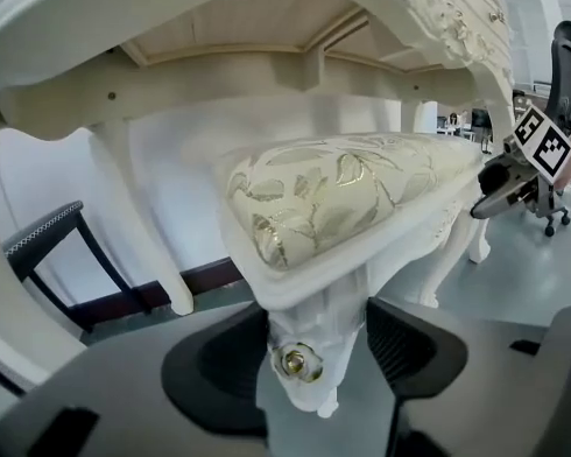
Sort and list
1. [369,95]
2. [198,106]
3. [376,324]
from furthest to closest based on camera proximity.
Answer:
[369,95]
[198,106]
[376,324]

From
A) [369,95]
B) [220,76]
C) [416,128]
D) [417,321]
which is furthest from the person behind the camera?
[416,128]

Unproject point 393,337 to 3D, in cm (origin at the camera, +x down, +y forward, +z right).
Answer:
(4.8, 6.1, 4.5)

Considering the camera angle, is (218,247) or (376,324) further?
(218,247)

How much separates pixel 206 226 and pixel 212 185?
0.12 meters

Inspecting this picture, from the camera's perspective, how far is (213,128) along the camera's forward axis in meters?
0.40

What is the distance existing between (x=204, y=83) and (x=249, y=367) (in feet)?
1.45

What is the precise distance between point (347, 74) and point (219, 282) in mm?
732

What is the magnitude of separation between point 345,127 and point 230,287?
0.67 metres

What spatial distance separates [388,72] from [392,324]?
679mm

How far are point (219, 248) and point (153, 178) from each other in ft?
0.87

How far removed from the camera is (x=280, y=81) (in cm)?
32.7

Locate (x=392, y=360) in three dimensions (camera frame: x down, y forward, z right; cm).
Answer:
(6.2, 6.1, 4.6)

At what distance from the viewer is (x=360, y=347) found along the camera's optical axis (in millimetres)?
340

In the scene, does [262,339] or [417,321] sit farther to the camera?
[262,339]

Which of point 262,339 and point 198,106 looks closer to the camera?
point 262,339

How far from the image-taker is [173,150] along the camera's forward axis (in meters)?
0.38

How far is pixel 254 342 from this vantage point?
7.8 cm

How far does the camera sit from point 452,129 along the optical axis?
142.80 inches

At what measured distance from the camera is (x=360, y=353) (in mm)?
332

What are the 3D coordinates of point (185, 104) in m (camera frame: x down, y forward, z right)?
(-0.249, 0.299, -0.215)

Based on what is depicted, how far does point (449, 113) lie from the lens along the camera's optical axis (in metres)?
3.54

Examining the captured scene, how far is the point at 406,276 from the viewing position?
0.47 m
